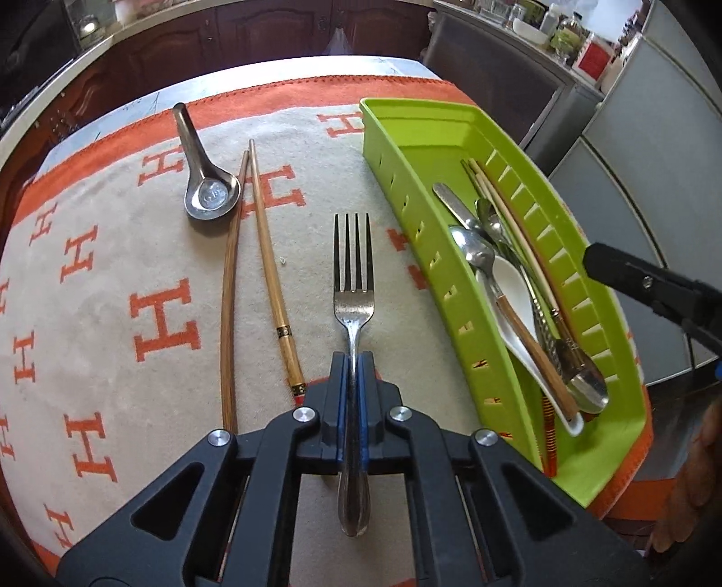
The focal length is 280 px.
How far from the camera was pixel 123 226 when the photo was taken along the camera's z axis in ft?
0.51

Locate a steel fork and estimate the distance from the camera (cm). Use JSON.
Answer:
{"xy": [355, 280], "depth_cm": 15.4}

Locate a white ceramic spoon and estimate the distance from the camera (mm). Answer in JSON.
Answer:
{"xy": [509, 293], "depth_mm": 154}

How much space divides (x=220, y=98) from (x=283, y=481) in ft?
1.12

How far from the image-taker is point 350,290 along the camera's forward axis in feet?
0.48

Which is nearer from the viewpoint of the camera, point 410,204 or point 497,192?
point 410,204

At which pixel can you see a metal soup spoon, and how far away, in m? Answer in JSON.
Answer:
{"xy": [212, 190], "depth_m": 0.175}

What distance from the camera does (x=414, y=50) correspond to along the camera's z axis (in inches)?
29.85

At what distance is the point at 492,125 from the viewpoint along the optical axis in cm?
19.1

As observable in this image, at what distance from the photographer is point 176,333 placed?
5.24 inches

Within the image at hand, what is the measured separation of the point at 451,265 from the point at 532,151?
65.9 cm

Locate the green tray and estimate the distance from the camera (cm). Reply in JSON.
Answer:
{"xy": [451, 149], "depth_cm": 22.8}

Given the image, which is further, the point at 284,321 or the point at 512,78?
the point at 512,78

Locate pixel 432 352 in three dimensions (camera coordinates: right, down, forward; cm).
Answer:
(4.4, 3.8, 14.8)

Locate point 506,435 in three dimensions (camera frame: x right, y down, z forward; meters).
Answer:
(0.075, 0.075, 0.107)

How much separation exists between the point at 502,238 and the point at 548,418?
0.13 metres

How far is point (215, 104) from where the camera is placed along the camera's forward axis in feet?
0.76

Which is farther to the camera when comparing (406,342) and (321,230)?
(321,230)

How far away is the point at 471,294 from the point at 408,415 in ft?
0.22

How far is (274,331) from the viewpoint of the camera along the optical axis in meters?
0.14

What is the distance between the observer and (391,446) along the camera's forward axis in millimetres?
67
